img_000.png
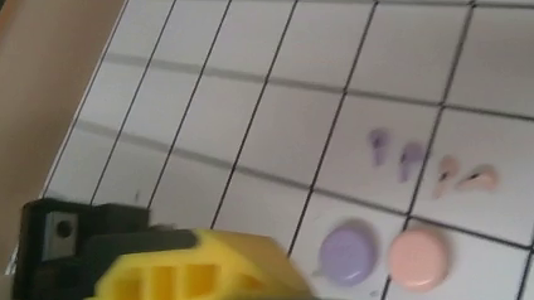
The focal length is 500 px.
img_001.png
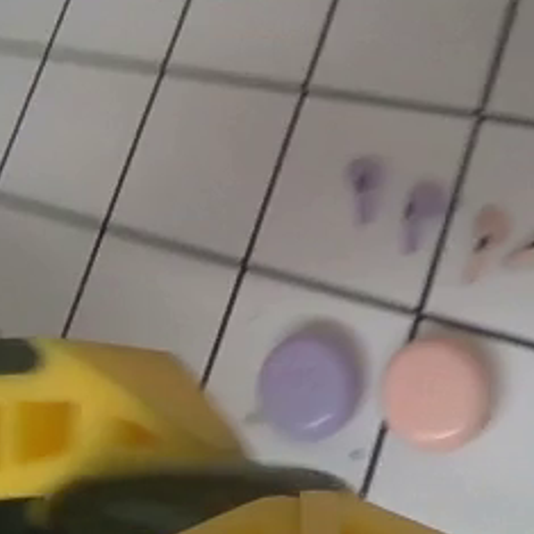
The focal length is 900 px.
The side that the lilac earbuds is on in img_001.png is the right.
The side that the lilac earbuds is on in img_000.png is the right.
